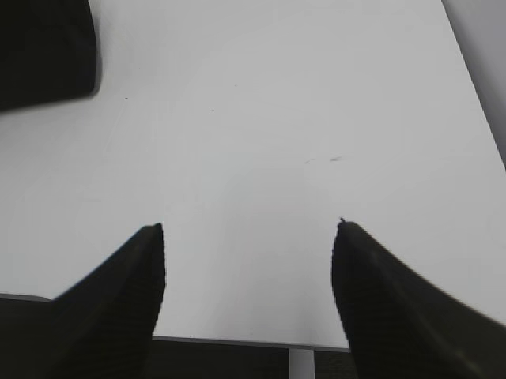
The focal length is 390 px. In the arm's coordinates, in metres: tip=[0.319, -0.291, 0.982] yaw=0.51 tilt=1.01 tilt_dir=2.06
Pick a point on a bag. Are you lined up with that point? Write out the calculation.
Bag: at (44, 47)
Where the gripper would land if lowered straight down: (237, 357)
Error right in the image ≈ -0.186 m
Error up in the image ≈ 0.266 m
Image right, in the arm's axes = (cos(yaw), sin(yaw)) = (cos(0.51), sin(0.51)) = (0.873, 0.488)
Image up, in the arm's axes = (-sin(yaw), cos(yaw)) = (-0.488, 0.873)
Move = error right × image right + error up × image up = -0.186 × (0.873, 0.488) + 0.266 × (-0.488, 0.873) = (-0.292, 0.141) m
Target = tip + move = (0.319, -0.291) + (-0.292, 0.141) = (0.027, -0.150) m
Length of the move = √((-0.292)² + 0.141²) = 0.324 m
Lined up (within 0.02 m)? 0.324 ≥ 0.02, so no
